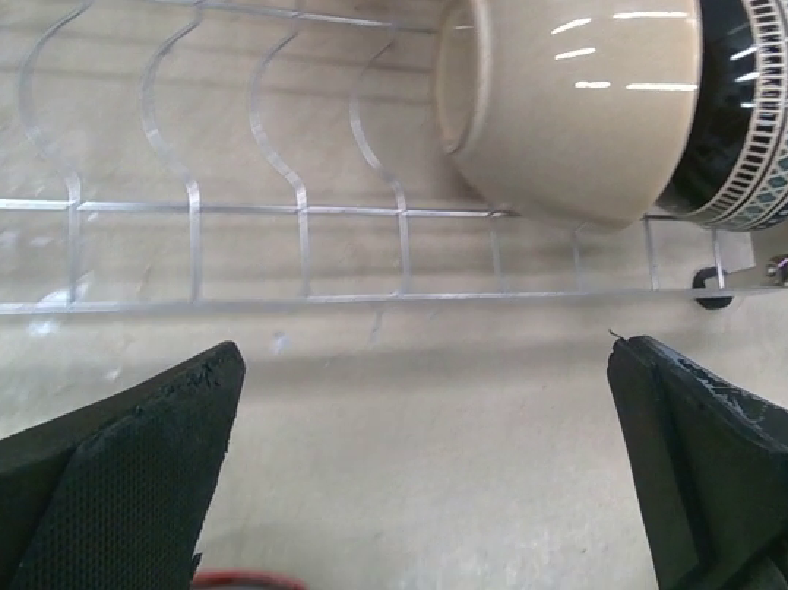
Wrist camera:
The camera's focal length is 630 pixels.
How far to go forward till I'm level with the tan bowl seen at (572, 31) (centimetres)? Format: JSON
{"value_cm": 9.4}
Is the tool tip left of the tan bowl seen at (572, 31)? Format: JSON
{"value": true}
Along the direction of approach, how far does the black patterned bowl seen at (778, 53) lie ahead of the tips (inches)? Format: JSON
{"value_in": 4.4}
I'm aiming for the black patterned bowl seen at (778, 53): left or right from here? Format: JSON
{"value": "right"}
